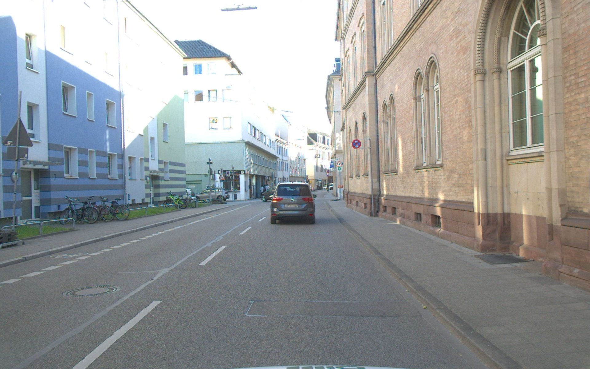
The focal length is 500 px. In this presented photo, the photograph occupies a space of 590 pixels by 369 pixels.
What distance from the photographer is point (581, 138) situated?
21.5 feet

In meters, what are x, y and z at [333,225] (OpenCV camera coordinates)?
(1.27, 1.58, 18.74)

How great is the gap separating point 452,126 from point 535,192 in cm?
336

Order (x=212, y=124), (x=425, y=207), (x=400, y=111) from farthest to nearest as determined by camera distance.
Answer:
(x=212, y=124) → (x=400, y=111) → (x=425, y=207)

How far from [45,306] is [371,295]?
14.2ft

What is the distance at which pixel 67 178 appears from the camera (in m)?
22.2

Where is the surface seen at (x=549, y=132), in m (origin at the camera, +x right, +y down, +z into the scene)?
(3.60, -0.68, 7.15)

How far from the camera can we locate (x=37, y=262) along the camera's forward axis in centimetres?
1134

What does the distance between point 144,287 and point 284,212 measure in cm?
1152

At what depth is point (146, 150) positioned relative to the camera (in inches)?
1288

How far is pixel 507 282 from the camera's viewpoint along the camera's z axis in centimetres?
697

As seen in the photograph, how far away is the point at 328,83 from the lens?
5687cm

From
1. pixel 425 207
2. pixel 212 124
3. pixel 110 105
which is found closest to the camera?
pixel 425 207

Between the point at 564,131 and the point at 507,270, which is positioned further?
the point at 507,270

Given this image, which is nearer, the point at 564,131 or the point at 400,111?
the point at 564,131

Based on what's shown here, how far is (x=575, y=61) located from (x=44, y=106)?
2013cm

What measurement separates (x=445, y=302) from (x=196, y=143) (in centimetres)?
5210

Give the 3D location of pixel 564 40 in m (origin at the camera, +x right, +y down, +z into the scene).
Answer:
(3.67, -1.87, 6.88)

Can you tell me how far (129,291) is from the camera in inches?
282

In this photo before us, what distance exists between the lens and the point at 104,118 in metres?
26.4

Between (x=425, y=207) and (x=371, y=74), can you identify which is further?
(x=371, y=74)

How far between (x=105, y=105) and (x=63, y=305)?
2214 centimetres

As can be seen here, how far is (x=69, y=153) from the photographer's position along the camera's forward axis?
76.4ft
